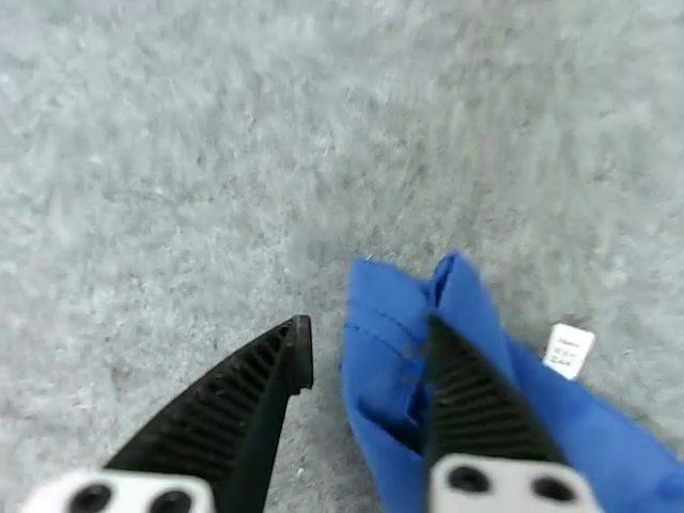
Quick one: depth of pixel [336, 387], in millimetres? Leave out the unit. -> 156
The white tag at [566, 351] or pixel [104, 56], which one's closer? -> pixel [104, 56]
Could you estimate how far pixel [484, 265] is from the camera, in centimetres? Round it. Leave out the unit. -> 16
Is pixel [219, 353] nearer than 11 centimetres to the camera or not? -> No.
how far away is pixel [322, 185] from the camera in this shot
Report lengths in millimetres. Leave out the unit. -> 147
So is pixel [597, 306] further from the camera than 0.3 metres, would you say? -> No.
